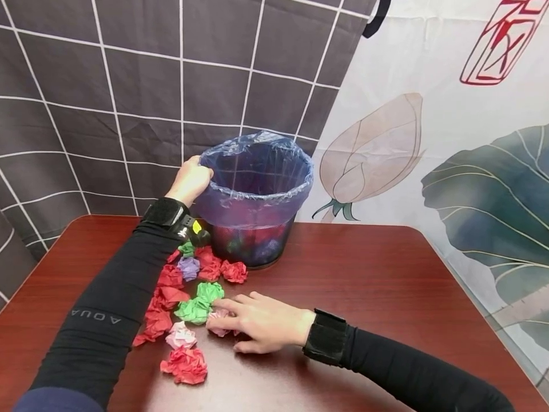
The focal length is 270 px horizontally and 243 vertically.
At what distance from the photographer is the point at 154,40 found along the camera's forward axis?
433 mm

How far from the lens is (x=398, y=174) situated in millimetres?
697

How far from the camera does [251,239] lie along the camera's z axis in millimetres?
558

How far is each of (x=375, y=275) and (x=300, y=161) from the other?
1.183 feet

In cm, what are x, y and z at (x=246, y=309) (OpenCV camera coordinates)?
(-4.8, 19.7, 45.8)

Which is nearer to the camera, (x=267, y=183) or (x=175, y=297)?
(x=175, y=297)

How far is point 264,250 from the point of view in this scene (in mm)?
609

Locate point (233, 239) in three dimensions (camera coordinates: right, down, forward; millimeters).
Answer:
(-88, 79, 569)

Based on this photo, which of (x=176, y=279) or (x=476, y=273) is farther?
(x=476, y=273)

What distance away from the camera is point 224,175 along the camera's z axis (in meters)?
0.624

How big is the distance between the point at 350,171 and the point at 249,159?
0.843 ft

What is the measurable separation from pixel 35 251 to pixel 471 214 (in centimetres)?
110.8

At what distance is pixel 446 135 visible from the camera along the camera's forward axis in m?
0.627

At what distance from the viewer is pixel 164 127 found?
0.545 meters

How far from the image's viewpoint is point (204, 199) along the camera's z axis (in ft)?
1.635

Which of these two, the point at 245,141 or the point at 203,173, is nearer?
the point at 203,173

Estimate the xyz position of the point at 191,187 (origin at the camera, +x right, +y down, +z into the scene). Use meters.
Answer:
(-0.137, -0.034, 0.437)

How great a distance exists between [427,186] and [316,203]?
0.978 feet

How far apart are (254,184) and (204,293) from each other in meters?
0.314

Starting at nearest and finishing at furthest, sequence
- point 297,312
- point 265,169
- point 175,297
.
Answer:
point 297,312 → point 175,297 → point 265,169

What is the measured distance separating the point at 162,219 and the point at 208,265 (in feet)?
0.831

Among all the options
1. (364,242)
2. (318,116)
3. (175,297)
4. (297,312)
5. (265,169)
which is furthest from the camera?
(364,242)

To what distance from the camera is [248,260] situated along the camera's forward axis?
61.9 cm
